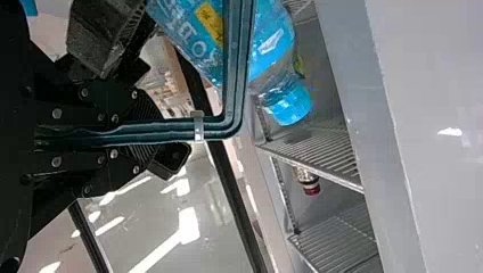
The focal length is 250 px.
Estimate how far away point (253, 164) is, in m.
0.664
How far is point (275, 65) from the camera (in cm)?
14.0
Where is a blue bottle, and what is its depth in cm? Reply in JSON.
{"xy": [190, 19], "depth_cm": 12.4}
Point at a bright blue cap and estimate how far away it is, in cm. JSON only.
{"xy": [291, 109], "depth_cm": 16.9}
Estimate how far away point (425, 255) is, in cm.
16.1
